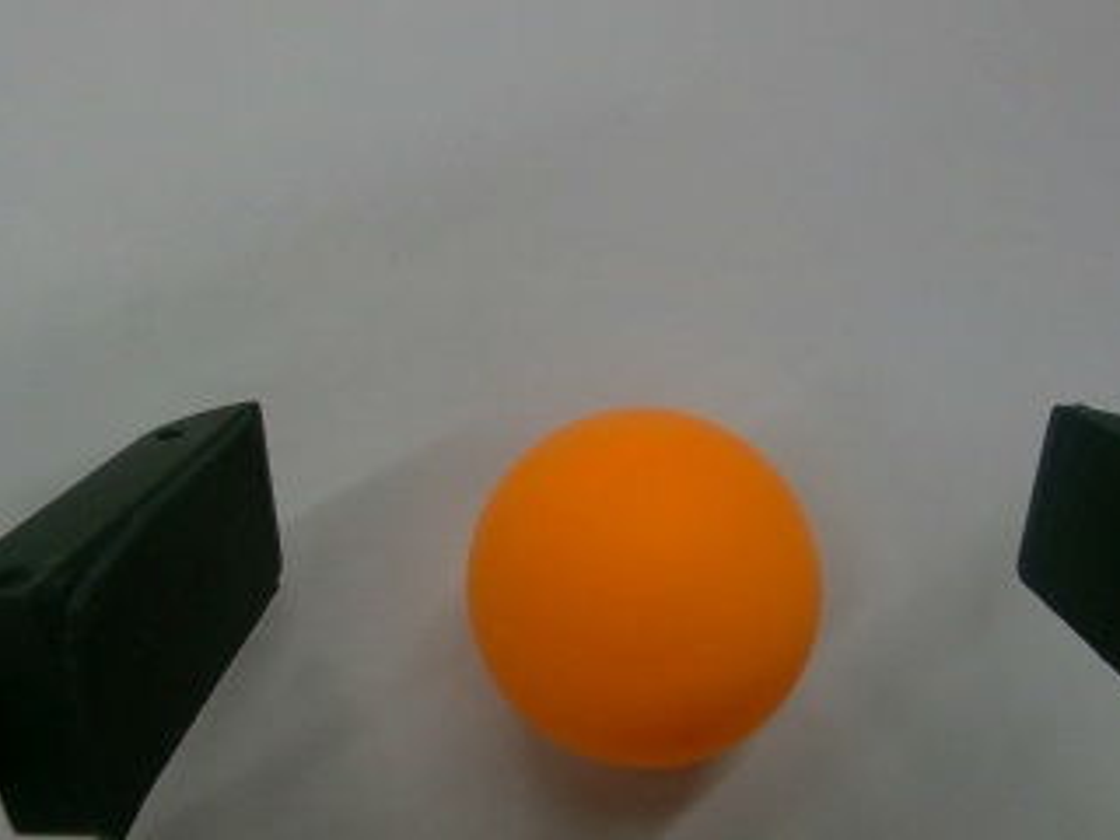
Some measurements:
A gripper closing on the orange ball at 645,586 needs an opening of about 4 cm.
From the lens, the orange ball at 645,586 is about 7 cm away.
